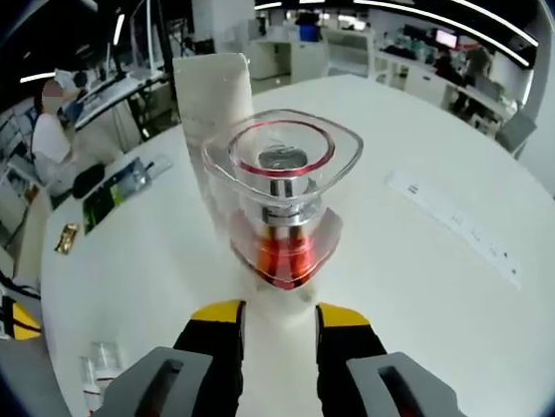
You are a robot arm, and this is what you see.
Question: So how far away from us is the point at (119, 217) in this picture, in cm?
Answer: 25.6cm.

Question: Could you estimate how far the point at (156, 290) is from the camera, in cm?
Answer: 18.7cm.

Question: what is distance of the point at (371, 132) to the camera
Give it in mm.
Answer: 377mm.

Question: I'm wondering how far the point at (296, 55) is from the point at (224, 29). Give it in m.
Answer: 1.723m.

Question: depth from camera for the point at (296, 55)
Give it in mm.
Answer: 2132mm.

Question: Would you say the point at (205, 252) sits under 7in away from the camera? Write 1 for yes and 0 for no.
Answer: 0

